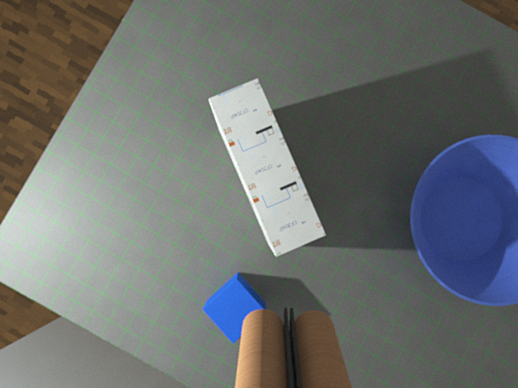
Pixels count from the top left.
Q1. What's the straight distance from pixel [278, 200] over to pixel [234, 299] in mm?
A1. 155

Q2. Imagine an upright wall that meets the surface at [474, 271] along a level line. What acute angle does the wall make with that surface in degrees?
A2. 28

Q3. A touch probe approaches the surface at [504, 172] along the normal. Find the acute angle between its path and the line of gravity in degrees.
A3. 62

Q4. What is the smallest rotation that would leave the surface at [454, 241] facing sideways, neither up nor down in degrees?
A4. 90

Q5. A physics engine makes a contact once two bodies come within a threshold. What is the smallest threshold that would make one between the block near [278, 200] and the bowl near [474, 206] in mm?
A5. 112

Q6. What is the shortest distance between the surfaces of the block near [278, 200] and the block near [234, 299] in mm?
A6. 54

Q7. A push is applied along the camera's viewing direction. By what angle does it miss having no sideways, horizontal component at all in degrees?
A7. 3

